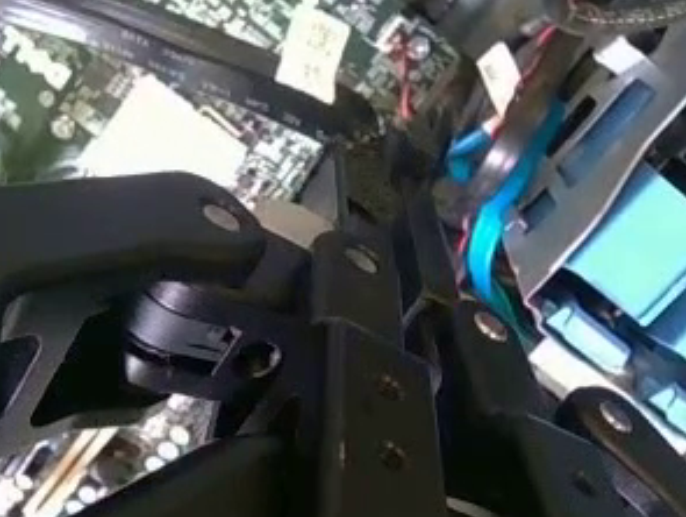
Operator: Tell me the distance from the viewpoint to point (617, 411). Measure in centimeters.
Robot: ~11.7 cm.
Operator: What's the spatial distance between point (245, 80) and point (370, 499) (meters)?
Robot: ~0.119 m.
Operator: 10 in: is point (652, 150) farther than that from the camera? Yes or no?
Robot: No.
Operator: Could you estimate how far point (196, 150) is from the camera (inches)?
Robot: ~12.6 in.
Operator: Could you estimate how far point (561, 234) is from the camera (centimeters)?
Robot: ~20.2 cm.
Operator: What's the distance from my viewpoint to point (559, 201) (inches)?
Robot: ~8.5 in.
